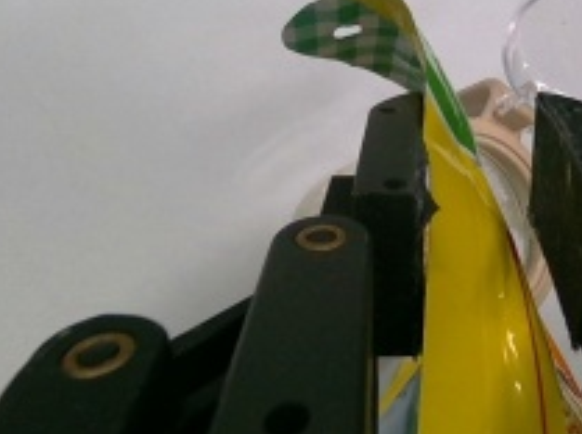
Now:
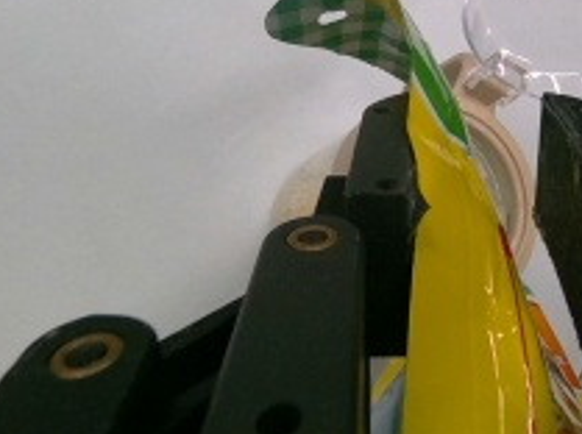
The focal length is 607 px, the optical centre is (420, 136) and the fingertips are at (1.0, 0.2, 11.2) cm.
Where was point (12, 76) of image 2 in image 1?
[35, 80]
